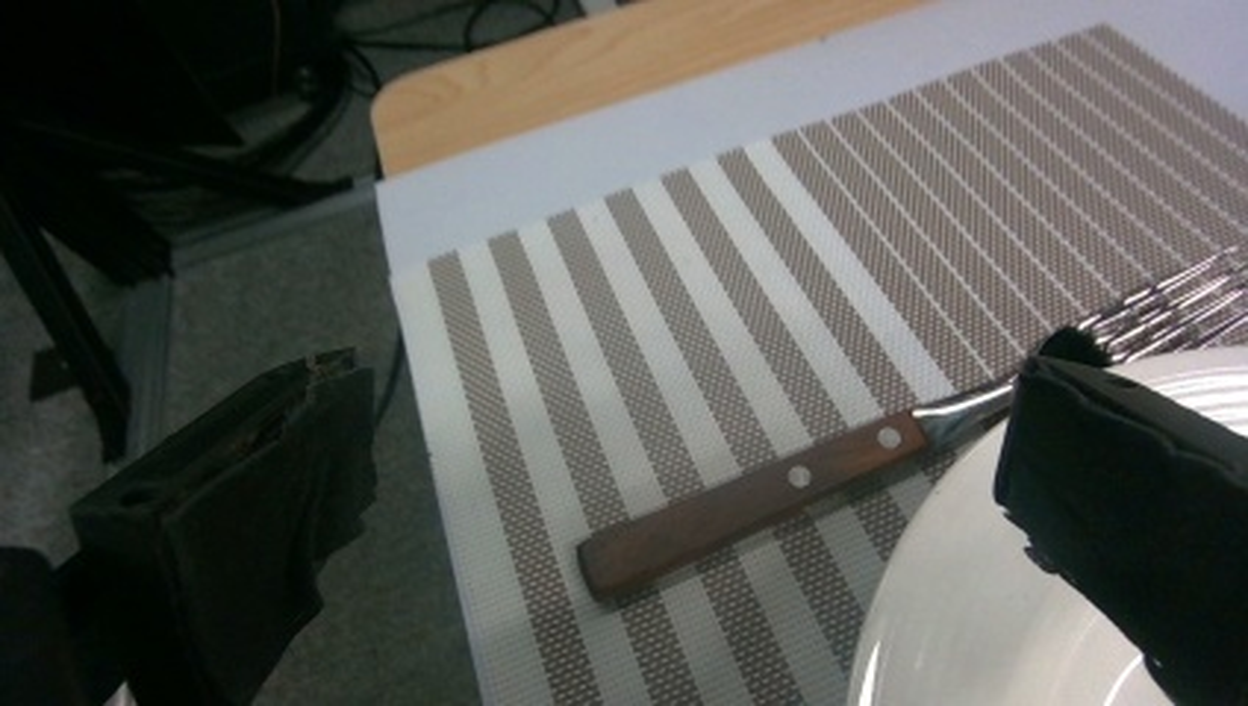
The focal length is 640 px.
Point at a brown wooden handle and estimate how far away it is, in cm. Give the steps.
Pixel: (657, 542)
Endpoints: (583, 575), (919, 431)
Size in pixels = √((919 − 583)² + (575 − 431)²) = 366 px
Actual size ≈ 9.8 cm
Distance from the camera = focal length × actual size ÷ size in pixels = 640 × 9.8 ÷ 366 = 17.1 cm
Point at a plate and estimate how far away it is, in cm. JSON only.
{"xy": [984, 633], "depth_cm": 12.8}
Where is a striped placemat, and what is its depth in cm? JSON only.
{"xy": [825, 277], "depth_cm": 21.0}
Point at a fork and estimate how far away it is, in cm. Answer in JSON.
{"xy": [1181, 313], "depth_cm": 19.0}
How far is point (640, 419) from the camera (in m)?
0.192
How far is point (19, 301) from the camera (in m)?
1.094
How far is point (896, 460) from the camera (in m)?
0.171
